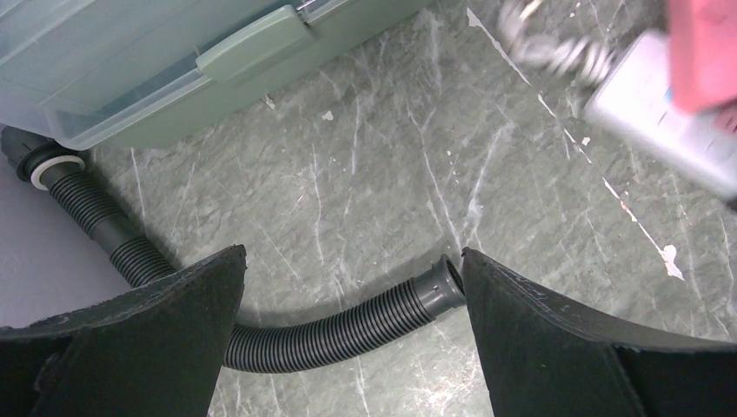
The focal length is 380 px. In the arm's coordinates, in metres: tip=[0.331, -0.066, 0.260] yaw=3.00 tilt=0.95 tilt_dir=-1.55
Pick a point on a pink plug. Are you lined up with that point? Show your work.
Pink plug: at (702, 23)
Where the gripper would land if it went straight down: (414, 238)
Gap right in the image ≈ 0.223 m
Gap up in the image ≈ 0.167 m
Image right, in the arm's axes = (cos(yaw), sin(yaw)) = (cos(3.00), sin(3.00)) = (-0.990, 0.141)
Image up, in the arm's axes = (-sin(yaw), cos(yaw)) = (-0.141, -0.990)
Move = gap right × image right + gap up × image up = 0.223 × (-0.990, 0.141) + 0.167 × (-0.141, -0.990) = (-0.244, -0.134) m
New position = tip + move = (0.331, -0.066) + (-0.244, -0.134) = (0.087, -0.200) m
Length of the move = √((-0.244)² + (-0.134)²) = 0.278 m
Lined up (within 0.02 m)? 0.278 ≥ 0.02, so no
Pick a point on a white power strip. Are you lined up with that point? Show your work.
White power strip: at (689, 141)
Where the gripper would land if it went straight down: (414, 238)
Gap right in the image ≈ 0.228 m
Gap up in the image ≈ 0.084 m
Image right, in the arm's axes = (cos(yaw), sin(yaw)) = (cos(3.00), sin(3.00)) = (-0.990, 0.141)
Image up, in the arm's axes = (-sin(yaw), cos(yaw)) = (-0.141, -0.990)
Move = gap right × image right + gap up × image up = 0.228 × (-0.990, 0.141) + 0.084 × (-0.141, -0.990) = (-0.238, -0.051) m
New position = tip + move = (0.331, -0.066) + (-0.238, -0.051) = (0.093, -0.117) m
Length of the move = √((-0.238)² + (-0.051)²) = 0.243 m
Lined up (within 0.02 m)? 0.243 ≥ 0.02, so no
